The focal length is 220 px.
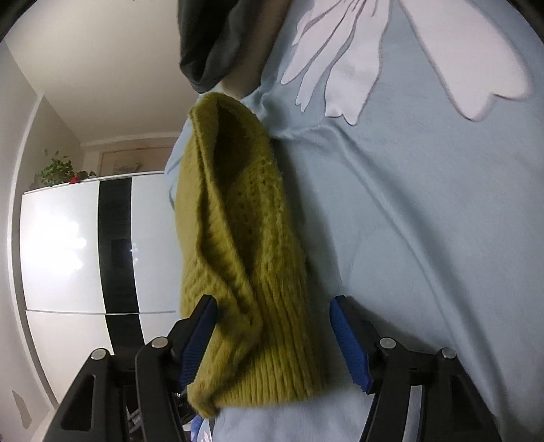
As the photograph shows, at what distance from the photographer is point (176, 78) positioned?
5.405 feet

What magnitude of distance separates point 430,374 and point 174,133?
3232 mm

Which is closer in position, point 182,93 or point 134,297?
point 134,297

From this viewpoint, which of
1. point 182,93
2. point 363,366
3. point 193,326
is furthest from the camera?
point 182,93

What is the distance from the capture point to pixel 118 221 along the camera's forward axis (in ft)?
4.17

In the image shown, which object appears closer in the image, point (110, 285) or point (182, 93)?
point (110, 285)

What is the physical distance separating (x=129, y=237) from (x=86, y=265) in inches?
16.52

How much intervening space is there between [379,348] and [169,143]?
3217 mm

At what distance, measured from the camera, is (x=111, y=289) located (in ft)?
3.90

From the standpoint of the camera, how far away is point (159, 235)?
4.405ft

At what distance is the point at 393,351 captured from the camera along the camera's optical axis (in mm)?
59

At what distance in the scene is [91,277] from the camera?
1153 mm

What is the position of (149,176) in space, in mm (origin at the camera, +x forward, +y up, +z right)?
(1373, 320, -853)

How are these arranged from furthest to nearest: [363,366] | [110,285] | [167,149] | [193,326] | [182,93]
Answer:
[167,149]
[182,93]
[110,285]
[193,326]
[363,366]

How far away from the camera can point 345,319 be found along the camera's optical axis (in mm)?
85

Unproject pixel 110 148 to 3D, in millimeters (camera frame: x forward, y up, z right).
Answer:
(2415, 1061, -2259)

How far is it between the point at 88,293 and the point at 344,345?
1.75 m

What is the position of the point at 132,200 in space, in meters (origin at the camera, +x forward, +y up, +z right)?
(1.317, 0.157, -0.951)

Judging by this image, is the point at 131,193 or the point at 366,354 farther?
the point at 131,193

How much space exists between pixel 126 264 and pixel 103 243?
232mm

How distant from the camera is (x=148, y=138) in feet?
8.60

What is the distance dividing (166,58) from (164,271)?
5.693 ft

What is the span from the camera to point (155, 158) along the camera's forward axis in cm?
264.4
